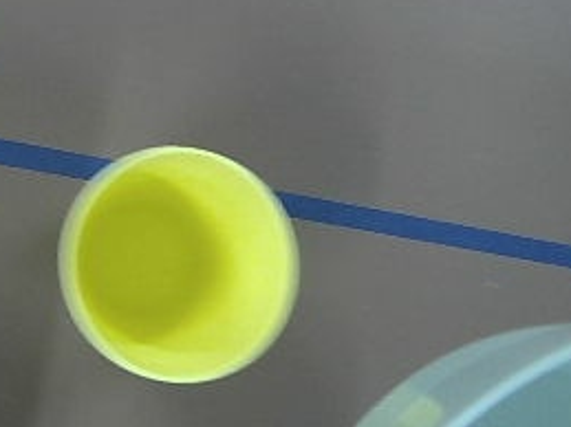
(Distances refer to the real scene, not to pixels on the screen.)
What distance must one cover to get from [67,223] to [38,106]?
0.155 feet

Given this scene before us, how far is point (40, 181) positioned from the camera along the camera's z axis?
1.294ft

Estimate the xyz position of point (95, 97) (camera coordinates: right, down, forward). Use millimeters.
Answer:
(-75, -46, 401)

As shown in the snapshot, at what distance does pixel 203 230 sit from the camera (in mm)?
402

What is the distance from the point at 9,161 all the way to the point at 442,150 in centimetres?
18.2

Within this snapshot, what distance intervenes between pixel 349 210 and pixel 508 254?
0.246ft

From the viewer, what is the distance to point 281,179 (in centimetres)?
42.4

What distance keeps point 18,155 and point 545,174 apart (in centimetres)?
22.8

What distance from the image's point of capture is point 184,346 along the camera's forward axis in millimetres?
372

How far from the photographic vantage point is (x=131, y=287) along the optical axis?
403mm

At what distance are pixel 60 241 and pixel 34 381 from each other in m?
0.055

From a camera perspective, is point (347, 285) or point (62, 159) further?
point (347, 285)

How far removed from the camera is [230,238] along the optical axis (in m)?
0.383

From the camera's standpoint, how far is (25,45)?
0.393 metres

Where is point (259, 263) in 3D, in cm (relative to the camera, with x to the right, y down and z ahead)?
(-0.9, 1.7, 36.3)

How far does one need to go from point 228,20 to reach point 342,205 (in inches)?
3.57

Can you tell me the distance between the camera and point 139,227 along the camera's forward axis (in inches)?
15.89

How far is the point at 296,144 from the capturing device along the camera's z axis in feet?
1.399

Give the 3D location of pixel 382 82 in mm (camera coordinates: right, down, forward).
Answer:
(41, -56, 439)
